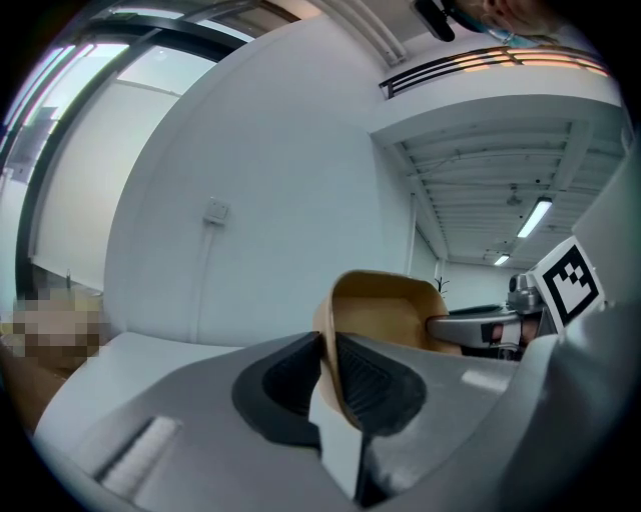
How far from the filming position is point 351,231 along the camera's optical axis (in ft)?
3.17

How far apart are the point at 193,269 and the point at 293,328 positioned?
0.53m

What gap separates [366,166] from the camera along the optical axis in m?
1.04

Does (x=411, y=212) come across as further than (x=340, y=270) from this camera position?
Yes

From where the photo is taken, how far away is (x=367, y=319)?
0.15m

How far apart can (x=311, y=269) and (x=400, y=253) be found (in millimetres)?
1224

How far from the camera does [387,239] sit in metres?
1.32

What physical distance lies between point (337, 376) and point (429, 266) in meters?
4.23

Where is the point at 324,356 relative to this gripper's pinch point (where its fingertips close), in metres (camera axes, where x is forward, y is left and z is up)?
(-0.008, 0.007, -0.020)

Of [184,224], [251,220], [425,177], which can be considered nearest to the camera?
[184,224]

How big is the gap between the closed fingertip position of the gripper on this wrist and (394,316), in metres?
0.09

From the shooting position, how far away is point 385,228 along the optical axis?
128.2cm

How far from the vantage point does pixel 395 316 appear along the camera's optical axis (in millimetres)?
163

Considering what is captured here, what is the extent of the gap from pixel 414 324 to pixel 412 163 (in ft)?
6.51

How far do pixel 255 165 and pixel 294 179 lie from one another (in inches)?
7.63

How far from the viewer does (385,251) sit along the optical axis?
1.31 meters

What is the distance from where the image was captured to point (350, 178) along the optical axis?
0.93 metres

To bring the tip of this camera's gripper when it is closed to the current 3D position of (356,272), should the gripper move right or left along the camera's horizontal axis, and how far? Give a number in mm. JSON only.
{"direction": "right", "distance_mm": 22}

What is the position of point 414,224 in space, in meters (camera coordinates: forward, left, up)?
(1.754, -1.176, 0.441)

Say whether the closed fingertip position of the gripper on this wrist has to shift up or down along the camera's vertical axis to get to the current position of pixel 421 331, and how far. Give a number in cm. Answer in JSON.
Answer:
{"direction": "down", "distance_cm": 3.9}

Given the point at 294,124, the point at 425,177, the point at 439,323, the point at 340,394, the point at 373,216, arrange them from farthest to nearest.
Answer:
the point at 425,177
the point at 373,216
the point at 294,124
the point at 439,323
the point at 340,394

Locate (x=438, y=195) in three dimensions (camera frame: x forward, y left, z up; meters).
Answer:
(1.876, -1.755, 0.965)

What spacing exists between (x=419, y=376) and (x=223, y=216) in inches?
24.36

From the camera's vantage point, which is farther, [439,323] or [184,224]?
[184,224]

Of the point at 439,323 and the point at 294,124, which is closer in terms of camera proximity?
the point at 439,323

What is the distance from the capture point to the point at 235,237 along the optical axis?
0.53 metres

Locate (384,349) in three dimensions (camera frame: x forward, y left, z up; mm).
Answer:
(74, -34, -51)
